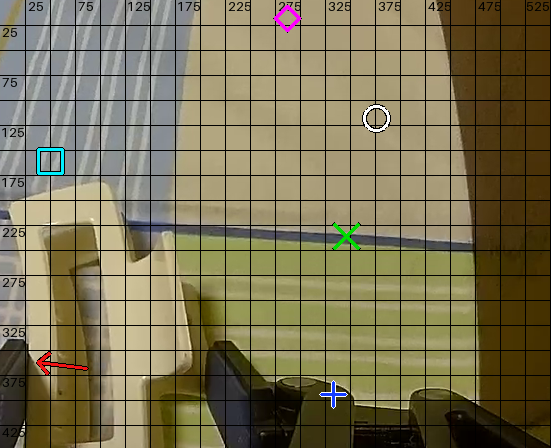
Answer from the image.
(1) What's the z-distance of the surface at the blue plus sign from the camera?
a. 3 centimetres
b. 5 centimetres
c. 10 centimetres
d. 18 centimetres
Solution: c
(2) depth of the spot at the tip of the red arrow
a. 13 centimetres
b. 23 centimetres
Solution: a
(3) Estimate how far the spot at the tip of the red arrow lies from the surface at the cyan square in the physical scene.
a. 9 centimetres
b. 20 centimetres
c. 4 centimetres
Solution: a
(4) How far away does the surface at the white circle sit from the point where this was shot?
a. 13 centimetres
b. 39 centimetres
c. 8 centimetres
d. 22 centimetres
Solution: d
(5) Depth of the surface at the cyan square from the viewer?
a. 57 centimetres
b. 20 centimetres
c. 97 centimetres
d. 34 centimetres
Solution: b
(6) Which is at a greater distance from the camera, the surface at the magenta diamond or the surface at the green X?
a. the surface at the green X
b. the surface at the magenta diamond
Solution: b
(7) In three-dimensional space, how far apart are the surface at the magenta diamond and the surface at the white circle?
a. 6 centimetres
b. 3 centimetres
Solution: a
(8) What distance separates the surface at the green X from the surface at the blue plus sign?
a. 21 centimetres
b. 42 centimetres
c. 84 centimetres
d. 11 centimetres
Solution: d
